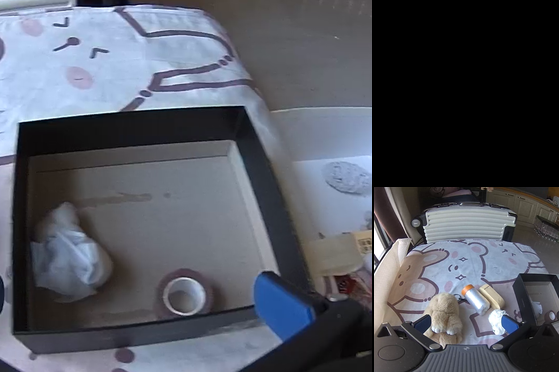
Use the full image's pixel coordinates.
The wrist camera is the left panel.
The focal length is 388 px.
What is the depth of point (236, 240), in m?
0.333
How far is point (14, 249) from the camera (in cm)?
25.5
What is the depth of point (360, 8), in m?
1.001
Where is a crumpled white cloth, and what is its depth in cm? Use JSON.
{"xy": [70, 256], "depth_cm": 26.9}
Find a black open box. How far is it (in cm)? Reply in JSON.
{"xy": [260, 152], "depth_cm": 31.0}
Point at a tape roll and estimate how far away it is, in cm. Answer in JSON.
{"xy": [185, 295], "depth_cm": 28.7}
